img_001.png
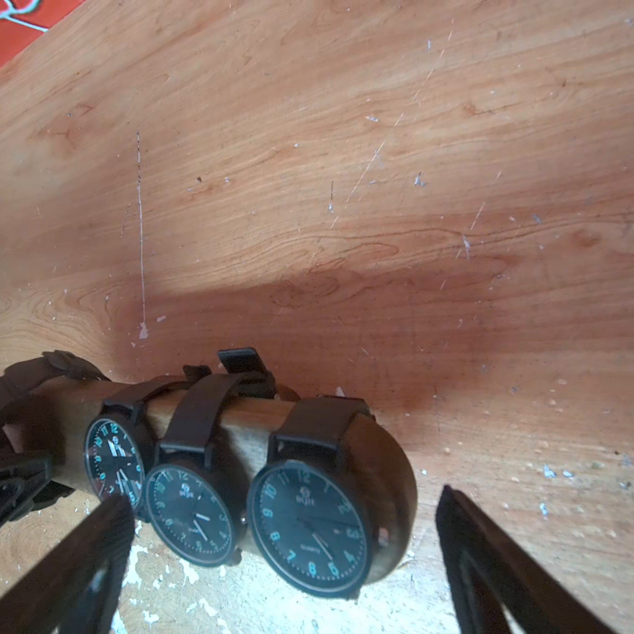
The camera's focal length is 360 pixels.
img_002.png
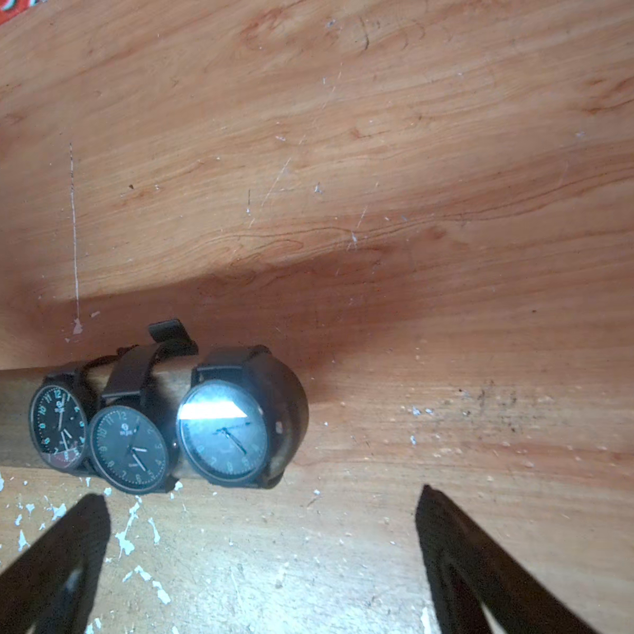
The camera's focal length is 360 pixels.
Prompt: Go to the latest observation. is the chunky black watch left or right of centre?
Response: Left

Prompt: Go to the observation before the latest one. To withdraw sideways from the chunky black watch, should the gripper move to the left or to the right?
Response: Right

